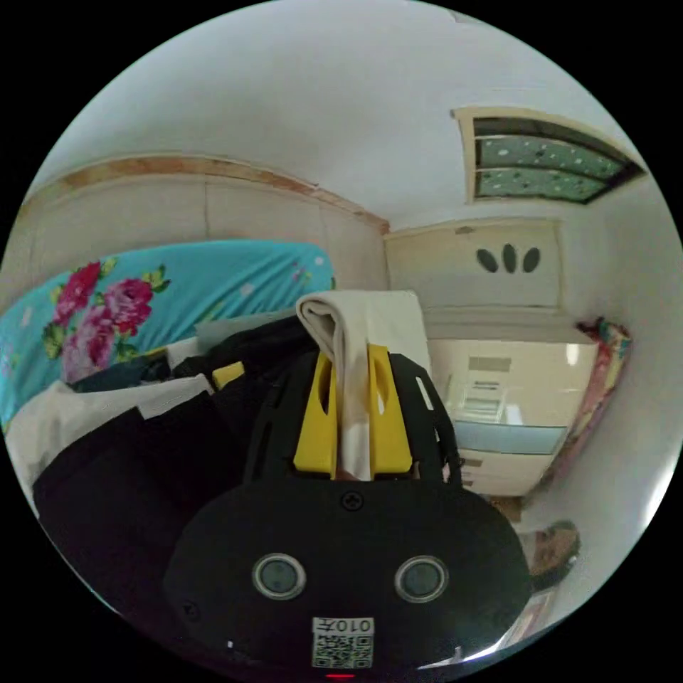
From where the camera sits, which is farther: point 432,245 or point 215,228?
point 432,245

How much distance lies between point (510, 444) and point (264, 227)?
3468 millimetres

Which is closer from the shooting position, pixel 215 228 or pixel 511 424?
pixel 215 228

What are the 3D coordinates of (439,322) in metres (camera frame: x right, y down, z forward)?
(1.123, -0.305, 2.186)

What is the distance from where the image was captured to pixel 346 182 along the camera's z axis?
128.1 cm

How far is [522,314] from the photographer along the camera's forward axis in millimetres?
1691

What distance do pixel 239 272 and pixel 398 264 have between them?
2274mm

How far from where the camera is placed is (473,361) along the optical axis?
1.769 m

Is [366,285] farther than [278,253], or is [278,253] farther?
[366,285]

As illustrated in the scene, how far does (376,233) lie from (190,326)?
7.816 feet

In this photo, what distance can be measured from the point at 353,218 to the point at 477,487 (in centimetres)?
434.0

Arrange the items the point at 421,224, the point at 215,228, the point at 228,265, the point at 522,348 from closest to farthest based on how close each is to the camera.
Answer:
the point at 228,265
the point at 215,228
the point at 522,348
the point at 421,224

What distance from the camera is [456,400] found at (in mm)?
2055

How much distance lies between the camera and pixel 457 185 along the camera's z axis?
1.223m

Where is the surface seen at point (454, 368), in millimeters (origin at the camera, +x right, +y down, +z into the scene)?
(1169, 205, 1910)

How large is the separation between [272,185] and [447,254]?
6.344 feet

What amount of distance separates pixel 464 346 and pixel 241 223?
2.118m

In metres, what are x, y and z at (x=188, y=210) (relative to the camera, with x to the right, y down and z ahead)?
(-0.871, -0.769, 0.752)

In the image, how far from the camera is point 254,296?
558mm

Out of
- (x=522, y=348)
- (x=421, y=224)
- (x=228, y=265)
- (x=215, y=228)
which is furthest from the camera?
(x=421, y=224)

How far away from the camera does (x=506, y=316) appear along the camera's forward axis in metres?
1.792

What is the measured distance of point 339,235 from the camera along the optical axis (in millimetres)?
1709

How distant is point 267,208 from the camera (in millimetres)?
1129
